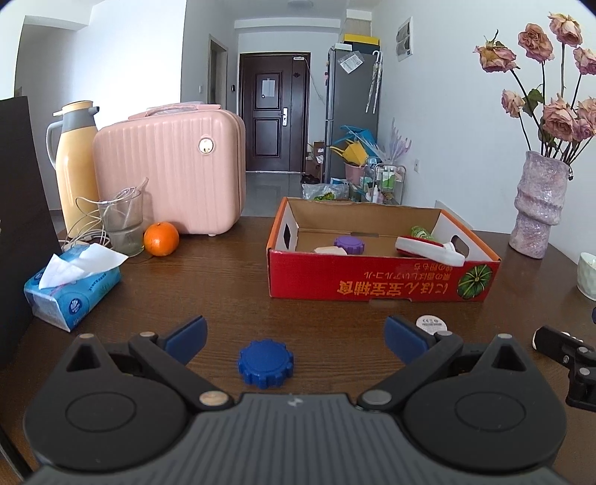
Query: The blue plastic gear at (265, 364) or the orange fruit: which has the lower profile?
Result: the blue plastic gear
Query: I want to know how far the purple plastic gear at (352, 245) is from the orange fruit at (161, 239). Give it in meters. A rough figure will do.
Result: 0.32 m
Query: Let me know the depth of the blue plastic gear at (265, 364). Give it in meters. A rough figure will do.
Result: 0.24 m
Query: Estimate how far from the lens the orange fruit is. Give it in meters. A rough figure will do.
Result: 0.43 m
